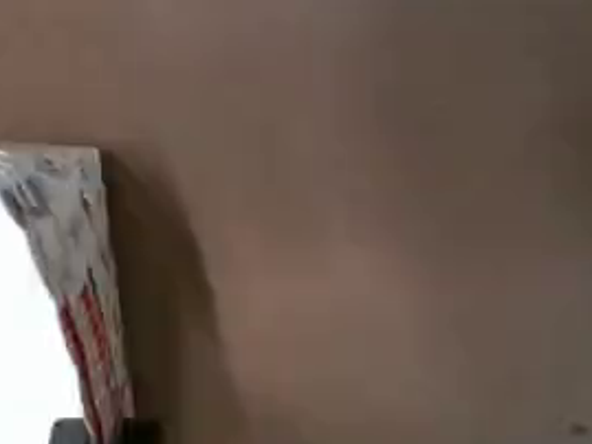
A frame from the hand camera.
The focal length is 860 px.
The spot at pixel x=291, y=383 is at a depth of 7.0 in.
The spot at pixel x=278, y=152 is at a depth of 6.4 in.
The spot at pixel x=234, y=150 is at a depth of 6.5 in.
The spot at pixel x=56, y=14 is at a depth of 6.7 in.
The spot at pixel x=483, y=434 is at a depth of 6.6 in.
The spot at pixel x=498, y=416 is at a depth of 6.5 in.
